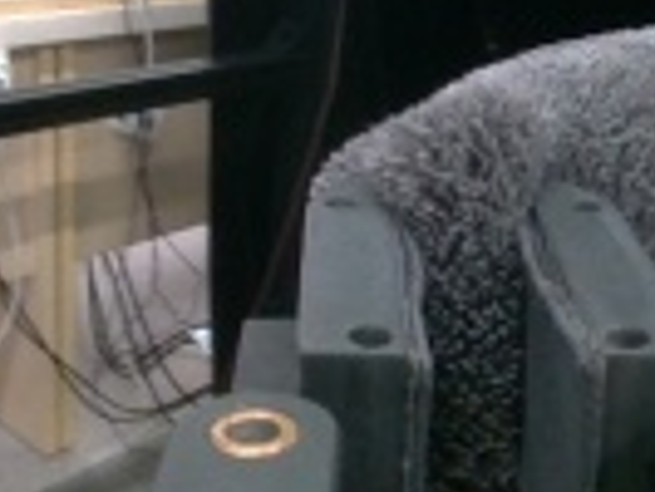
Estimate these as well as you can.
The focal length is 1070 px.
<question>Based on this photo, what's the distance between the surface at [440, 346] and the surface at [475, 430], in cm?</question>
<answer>0.8 centimeters</answer>
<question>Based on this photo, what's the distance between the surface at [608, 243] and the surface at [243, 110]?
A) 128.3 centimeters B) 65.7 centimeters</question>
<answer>A) 128.3 centimeters</answer>
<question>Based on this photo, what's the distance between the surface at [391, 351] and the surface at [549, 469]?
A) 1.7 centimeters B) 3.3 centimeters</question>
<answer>A) 1.7 centimeters</answer>
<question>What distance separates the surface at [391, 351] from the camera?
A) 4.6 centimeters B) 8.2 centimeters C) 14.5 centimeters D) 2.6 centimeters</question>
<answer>B) 8.2 centimeters</answer>
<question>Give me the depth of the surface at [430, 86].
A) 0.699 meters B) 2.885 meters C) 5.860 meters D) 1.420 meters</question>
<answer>D) 1.420 meters</answer>
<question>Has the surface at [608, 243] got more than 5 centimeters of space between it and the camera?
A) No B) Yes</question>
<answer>B) Yes</answer>
